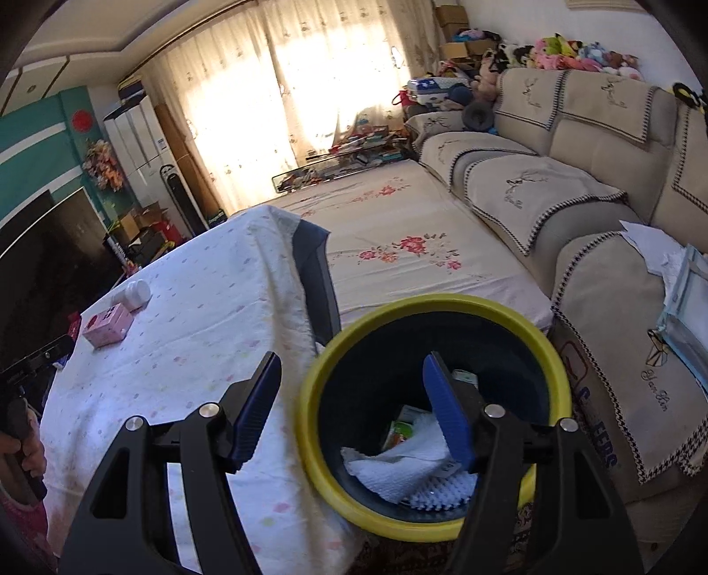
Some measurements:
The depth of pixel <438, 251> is 1.09 metres.
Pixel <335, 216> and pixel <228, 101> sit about 1.82 metres from each other.
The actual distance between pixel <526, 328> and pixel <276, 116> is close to 2.78 metres.
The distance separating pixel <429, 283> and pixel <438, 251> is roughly 0.20 metres.
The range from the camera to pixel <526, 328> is 0.21 metres.
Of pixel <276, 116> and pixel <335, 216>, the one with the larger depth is pixel <276, 116>.
